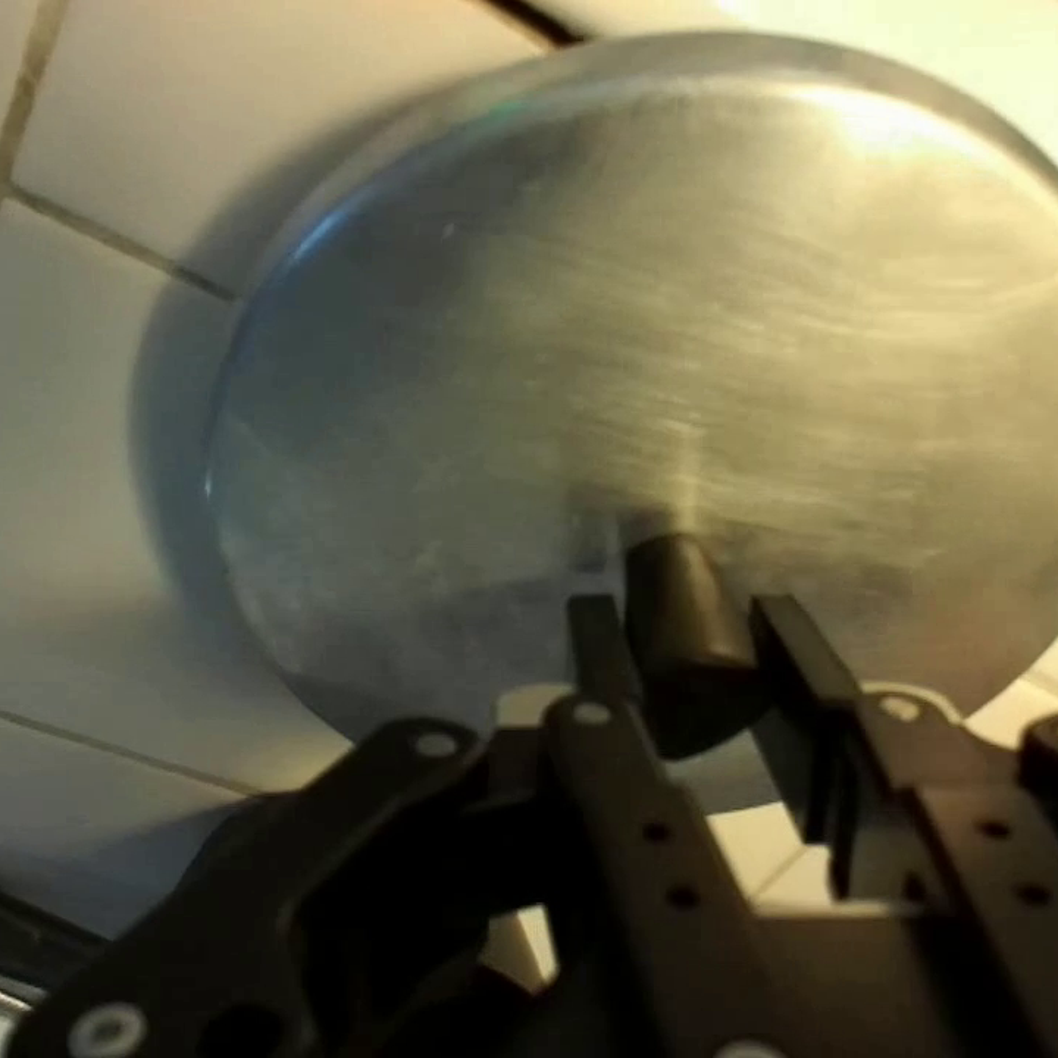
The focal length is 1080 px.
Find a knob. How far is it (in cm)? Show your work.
Location: (684, 601)
Opposite edges: (663, 535), (717, 745)
Apparent size = √((717 − 663)² + (745 − 535)²) = 217 px
True size ≈ 3.4 cm
Depth = focal length × true size ÷ apparent size = 1080 × 3.4 ÷ 217 = 16.9 cm
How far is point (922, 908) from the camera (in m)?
0.097
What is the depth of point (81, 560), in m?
0.211
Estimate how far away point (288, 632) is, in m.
0.191
